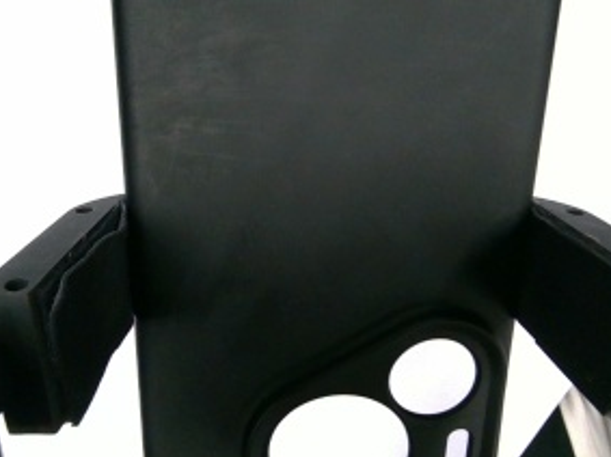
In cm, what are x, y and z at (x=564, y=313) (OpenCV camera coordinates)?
(4.5, 1.5, 8.2)

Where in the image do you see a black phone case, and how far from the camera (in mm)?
(333,179), 81 mm

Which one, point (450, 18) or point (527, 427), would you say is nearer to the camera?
point (450, 18)

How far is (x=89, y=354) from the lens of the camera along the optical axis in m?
0.08

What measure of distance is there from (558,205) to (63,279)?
0.09 meters

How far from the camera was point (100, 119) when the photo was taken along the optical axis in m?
0.19

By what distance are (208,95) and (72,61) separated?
0.473 ft

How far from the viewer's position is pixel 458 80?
0.08 metres

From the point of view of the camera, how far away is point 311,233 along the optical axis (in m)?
0.08

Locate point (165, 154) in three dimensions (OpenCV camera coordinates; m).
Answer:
(-0.024, -0.013, 0.079)

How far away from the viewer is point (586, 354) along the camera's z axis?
7.8cm

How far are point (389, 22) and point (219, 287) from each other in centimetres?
5.4

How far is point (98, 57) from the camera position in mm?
187

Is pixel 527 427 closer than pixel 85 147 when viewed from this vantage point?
No

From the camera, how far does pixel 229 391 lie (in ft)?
0.30

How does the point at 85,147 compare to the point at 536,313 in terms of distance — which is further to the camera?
the point at 85,147

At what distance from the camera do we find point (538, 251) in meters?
0.09

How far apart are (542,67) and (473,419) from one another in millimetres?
66
